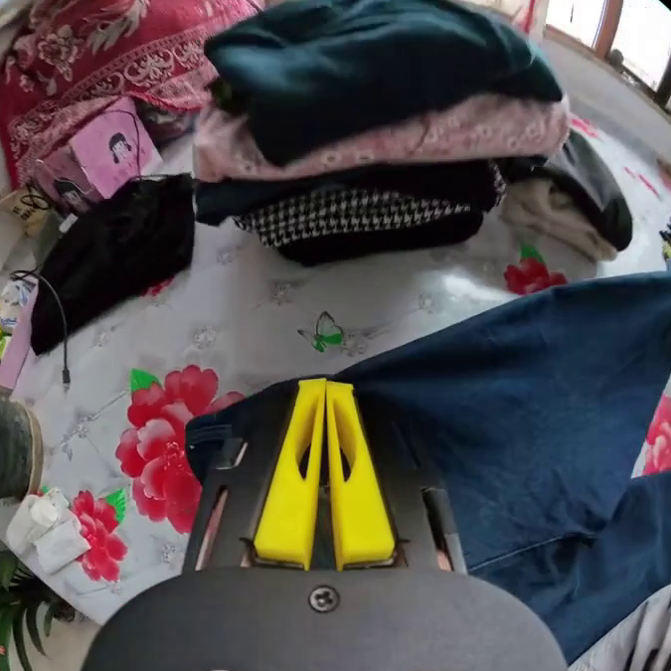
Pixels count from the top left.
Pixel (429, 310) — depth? That's 14.0 inches.
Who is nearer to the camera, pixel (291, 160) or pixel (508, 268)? Going with pixel (291, 160).
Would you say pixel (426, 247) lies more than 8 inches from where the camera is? Yes
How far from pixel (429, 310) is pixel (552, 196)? It comes to 11.6 inches.
